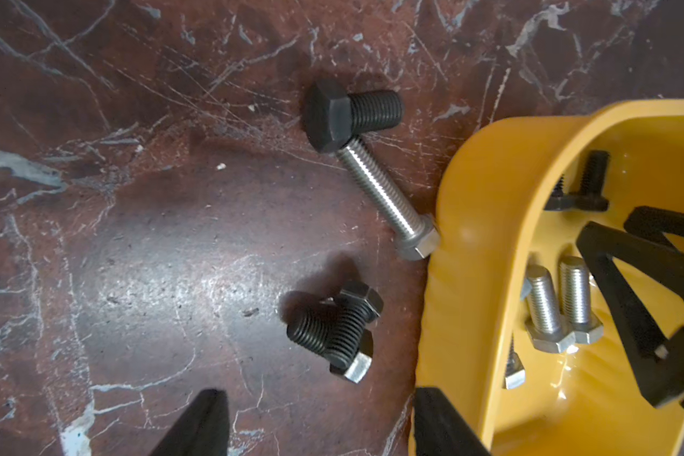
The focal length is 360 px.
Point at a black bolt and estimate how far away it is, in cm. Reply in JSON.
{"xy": [341, 115], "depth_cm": 13.6}
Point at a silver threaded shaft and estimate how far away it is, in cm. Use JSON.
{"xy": [542, 299], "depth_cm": 21.5}
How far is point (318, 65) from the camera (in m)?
0.152
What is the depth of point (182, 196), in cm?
14.7
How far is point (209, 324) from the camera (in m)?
0.165
